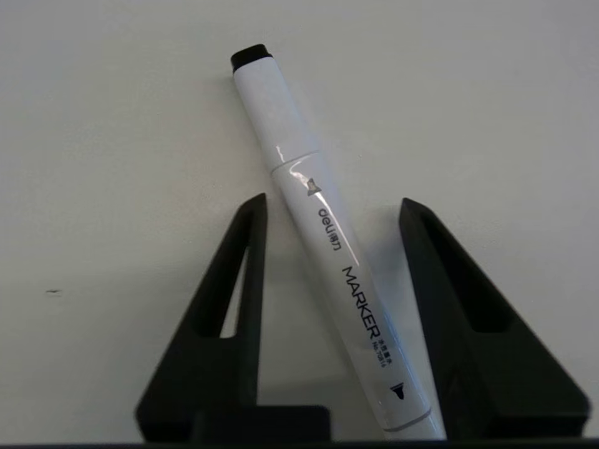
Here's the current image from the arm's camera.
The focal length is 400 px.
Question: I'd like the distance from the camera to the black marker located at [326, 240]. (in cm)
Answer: I'd estimate 11.1 centimeters.

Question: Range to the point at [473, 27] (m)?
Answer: I'd say 0.132 meters.

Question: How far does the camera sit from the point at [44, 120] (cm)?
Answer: Its depth is about 12.4 centimeters.

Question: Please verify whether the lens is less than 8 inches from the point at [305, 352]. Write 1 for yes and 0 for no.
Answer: 1

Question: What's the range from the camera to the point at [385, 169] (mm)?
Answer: Roughly 125 millimeters from the viewpoint.

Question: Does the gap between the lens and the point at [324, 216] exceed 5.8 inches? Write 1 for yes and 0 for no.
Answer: 0

